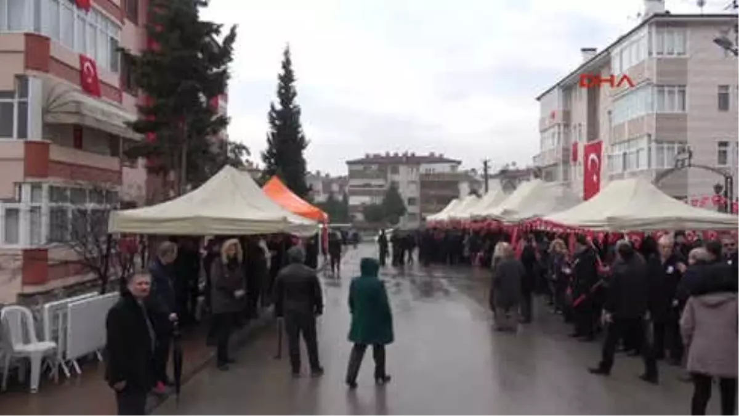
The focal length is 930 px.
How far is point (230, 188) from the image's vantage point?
1778cm

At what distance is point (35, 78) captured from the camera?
2472 centimetres

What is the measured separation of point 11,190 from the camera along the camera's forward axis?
24750mm

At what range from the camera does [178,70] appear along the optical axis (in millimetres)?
24172

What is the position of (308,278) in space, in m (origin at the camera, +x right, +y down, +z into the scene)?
(-0.82, 0.95, 12.62)

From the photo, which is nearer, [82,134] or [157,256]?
[157,256]

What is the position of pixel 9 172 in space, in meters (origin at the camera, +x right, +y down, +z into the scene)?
(-9.53, -0.95, 24.66)

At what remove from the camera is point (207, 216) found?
16.0 metres

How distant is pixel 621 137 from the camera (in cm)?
5212

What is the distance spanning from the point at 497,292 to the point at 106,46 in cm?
1846

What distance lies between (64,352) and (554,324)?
10.6m

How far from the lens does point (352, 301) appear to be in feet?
38.9

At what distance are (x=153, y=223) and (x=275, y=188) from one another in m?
13.5

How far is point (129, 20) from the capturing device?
1391 inches

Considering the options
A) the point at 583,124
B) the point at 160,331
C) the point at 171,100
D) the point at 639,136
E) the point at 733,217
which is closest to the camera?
the point at 160,331

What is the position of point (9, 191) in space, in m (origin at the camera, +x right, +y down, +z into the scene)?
(-9.57, -0.44, 24.75)

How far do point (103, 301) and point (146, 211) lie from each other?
282 centimetres

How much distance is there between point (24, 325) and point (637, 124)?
42.2 metres

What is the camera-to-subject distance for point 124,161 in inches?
1342

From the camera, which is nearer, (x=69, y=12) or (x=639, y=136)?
(x=69, y=12)

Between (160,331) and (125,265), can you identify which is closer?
(160,331)

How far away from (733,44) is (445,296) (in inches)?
479

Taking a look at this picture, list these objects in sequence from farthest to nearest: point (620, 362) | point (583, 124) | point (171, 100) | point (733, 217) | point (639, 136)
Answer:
1. point (583, 124)
2. point (639, 136)
3. point (171, 100)
4. point (733, 217)
5. point (620, 362)
